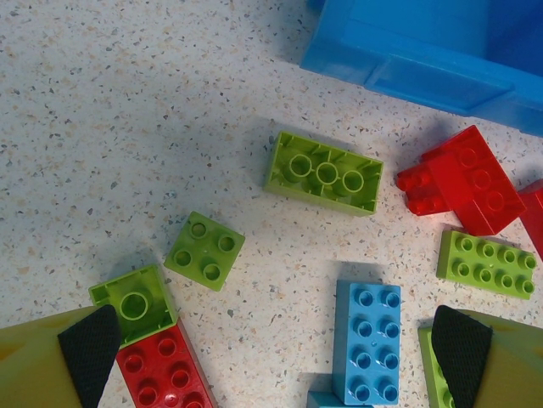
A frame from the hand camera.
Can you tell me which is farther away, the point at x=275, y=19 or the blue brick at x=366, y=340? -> point at x=275, y=19
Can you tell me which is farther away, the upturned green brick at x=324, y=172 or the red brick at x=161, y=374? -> upturned green brick
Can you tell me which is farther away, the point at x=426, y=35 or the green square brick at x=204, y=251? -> point at x=426, y=35
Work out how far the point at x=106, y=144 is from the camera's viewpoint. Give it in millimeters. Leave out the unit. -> 186
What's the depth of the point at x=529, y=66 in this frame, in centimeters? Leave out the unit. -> 20.3
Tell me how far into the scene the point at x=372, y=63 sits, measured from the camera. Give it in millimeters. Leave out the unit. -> 177
